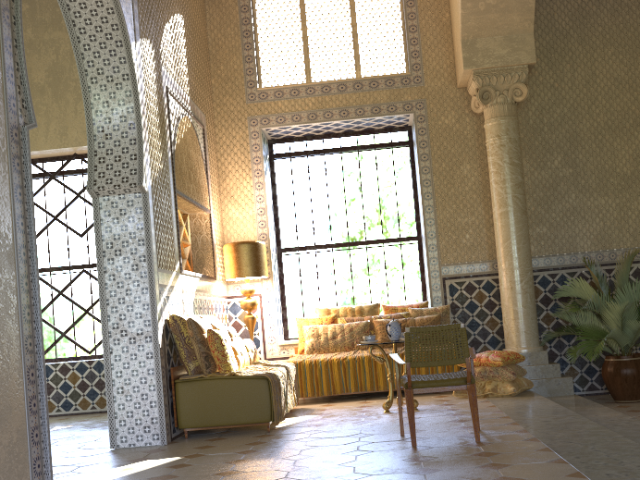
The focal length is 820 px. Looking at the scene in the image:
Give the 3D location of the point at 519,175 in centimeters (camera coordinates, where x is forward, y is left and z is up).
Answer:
(1394, -338, 109)

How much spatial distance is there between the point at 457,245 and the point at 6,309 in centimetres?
994

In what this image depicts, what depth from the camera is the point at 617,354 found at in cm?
1313

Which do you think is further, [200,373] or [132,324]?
[200,373]

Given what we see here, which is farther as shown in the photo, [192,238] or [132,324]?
[192,238]

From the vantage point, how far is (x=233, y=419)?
1016 cm

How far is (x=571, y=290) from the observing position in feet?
44.3

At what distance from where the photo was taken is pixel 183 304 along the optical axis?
37.8 ft

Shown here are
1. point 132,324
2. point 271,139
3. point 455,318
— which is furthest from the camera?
point 271,139

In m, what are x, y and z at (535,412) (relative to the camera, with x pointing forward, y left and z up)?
(10.05, -2.68, -2.14)

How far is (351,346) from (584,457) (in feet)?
23.8

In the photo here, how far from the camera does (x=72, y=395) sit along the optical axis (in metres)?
15.0

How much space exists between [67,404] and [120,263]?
20.0ft

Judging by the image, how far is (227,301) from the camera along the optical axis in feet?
48.6

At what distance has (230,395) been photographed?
10177mm

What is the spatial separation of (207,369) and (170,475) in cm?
280

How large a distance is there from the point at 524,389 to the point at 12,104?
878 centimetres

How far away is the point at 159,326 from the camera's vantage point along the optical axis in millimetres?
10142

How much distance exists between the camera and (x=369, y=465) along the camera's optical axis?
7319mm

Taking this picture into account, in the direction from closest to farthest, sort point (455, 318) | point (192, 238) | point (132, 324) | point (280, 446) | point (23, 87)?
1. point (23, 87)
2. point (280, 446)
3. point (132, 324)
4. point (192, 238)
5. point (455, 318)

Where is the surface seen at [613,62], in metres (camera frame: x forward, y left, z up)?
(14.87, -5.27, 3.18)

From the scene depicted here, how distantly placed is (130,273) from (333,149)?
689cm

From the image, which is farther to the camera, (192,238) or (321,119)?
(321,119)
